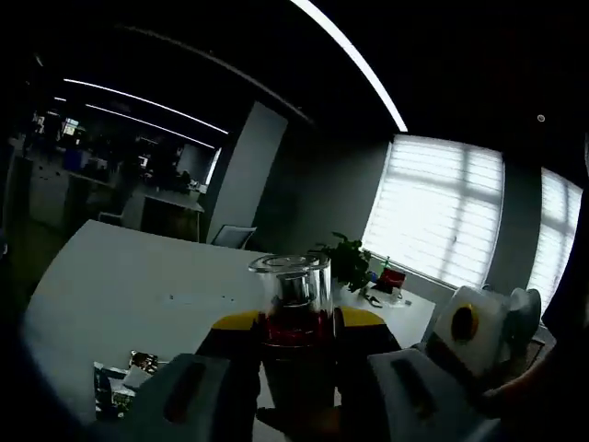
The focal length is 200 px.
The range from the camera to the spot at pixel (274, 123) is three hundred one centimetres.
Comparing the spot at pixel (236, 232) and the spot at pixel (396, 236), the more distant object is the spot at pixel (396, 236).
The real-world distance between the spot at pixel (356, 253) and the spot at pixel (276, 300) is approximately one hundred five centimetres.
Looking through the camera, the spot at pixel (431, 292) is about one hundred seventy-nine centimetres away.
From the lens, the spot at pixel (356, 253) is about one hundred seven centimetres away.
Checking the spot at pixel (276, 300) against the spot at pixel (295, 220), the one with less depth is the spot at pixel (276, 300).
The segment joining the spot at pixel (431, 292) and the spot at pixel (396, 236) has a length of eighty-eight centimetres.
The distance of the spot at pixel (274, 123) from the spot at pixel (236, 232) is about two hundred thirty-nine centimetres.
